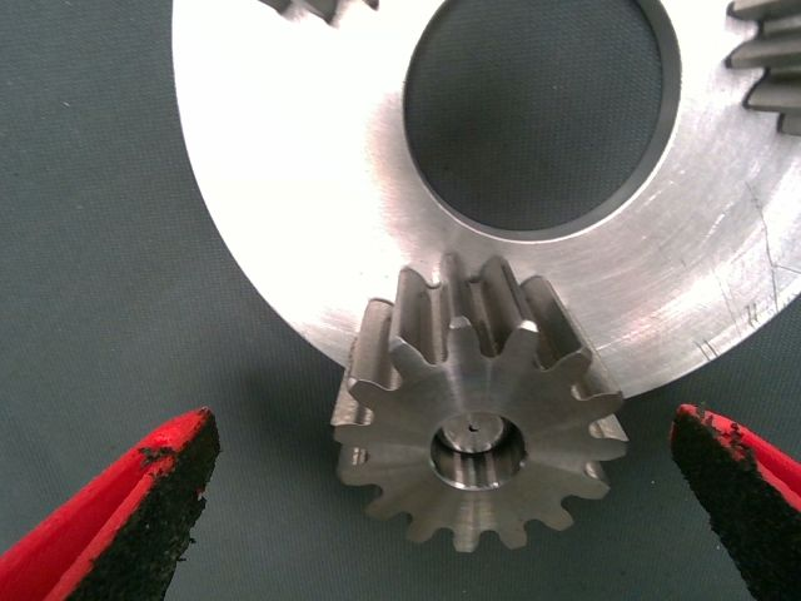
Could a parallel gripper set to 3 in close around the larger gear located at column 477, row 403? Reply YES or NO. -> YES
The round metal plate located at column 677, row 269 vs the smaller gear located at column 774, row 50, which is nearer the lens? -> the smaller gear
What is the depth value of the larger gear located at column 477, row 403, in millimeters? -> about 78 mm
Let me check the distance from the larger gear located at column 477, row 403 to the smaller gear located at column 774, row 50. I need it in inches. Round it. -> about 3 in
